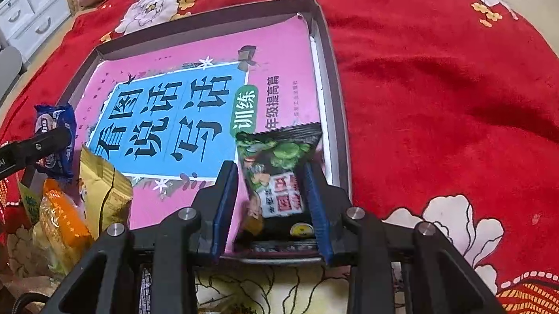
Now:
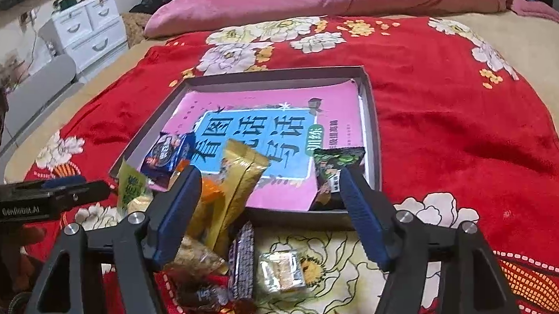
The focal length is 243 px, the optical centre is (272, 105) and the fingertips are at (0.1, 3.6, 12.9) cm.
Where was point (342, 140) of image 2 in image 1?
[286, 108]
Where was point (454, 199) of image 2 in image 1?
[469, 205]
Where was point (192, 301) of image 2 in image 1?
out of view
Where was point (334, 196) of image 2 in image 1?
[269, 223]
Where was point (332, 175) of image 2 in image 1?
[262, 187]
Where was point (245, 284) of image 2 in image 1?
out of view
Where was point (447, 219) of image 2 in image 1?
[460, 242]
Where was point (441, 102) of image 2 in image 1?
[432, 42]
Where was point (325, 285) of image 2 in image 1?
out of view
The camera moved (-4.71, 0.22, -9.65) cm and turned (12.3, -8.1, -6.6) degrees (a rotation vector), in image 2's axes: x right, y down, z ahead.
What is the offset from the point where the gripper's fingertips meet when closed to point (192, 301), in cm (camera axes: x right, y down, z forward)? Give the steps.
Same point in image 1: out of view, so can't triangulate
Depth by eye: about 13.2 cm
Right of the camera: about -6.0 cm
Down from the camera: about 15.0 cm
From the fingertips = (right, down, depth) - fingertips = (-6.0, 15.0, 13.2) - (0.1, 3.6, 12.9) = (-6.1, 11.4, 0.3) cm
Between the fingers? no
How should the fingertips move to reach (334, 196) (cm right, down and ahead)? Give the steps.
Same point in image 1: (269, 223)
Lens distortion: small
Without the rotation = (269, 223) rotated by (-12.3, 8.1, 6.6) degrees = (287, 298)
Disparity in y = 298 - 196 = 102 px
Pixels from centre = 298 - 105 = 193 px
Depth = (focal length * move down - pixels from centre * move ahead) / disparity = (243 * 0.22 - 193 * (-9.65)) / 102 = (53.46 - (-1862.45)) / 102 = 1915.91 / 102 = 18.8 cm
Right of the camera: about 5.1 cm
Down from the camera: about 7.6 cm
From the fingertips = (right, down, depth) - fingertips = (5.1, 7.6, 18.8) - (0.1, 3.6, 12.9) = (5.0, 4.0, 5.9) cm
Between the fingers? no
